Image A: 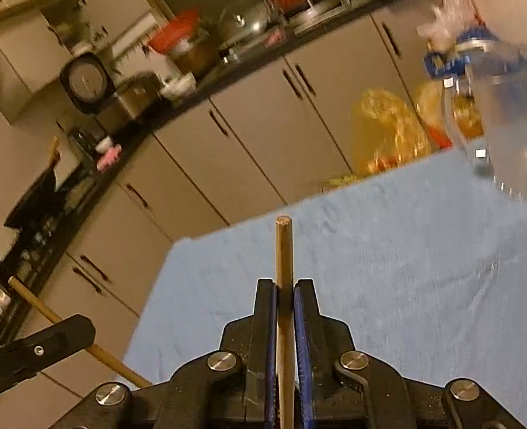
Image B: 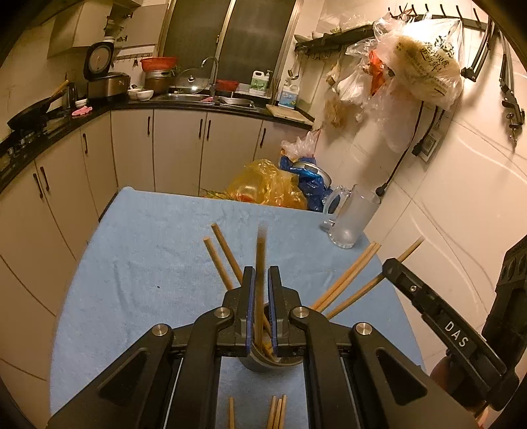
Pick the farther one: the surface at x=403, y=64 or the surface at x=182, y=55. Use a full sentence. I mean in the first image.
Comparing the surface at x=403, y=64 with the surface at x=182, y=55, the object at greater depth is the surface at x=182, y=55.

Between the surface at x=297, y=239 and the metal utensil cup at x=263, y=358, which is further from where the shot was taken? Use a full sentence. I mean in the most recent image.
As for the metal utensil cup at x=263, y=358 and the surface at x=297, y=239, the farther away is the surface at x=297, y=239.

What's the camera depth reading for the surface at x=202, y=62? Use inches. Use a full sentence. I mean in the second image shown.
Looking through the camera, the surface at x=202, y=62 is about 49.9 inches away.

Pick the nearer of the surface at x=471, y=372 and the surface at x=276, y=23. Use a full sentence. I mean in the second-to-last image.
The nearer to the camera, of the surface at x=471, y=372 and the surface at x=276, y=23, is the surface at x=471, y=372.

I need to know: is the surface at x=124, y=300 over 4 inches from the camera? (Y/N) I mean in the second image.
Y

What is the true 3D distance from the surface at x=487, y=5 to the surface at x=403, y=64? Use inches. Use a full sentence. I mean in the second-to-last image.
Going straight from the surface at x=487, y=5 to the surface at x=403, y=64 covers 18.3 inches.

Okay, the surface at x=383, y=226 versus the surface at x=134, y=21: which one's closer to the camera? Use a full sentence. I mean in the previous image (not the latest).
Weighing the surface at x=383, y=226 against the surface at x=134, y=21 for camera distance, the nearer is the surface at x=383, y=226.

